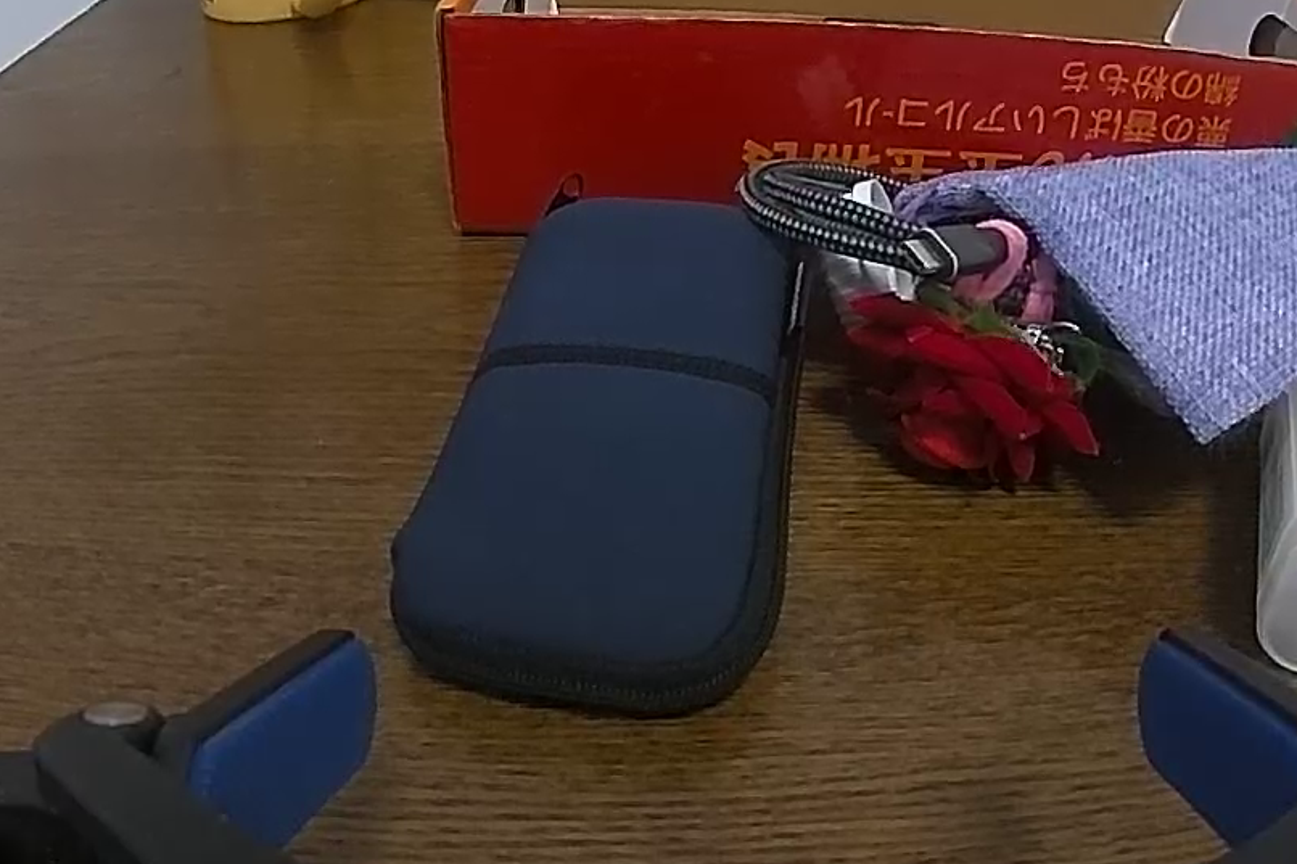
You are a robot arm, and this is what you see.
1. Bucketing x into two bins where bin 0 is the left half, which does the purple cloth at (1236, 267) fall in, column 1 or column 0?
a) column 1 b) column 0
a)
2. To look directly at the purple cloth at (1236, 267), should a person facing the camera head-on turn right or left?
a) left b) right
a)
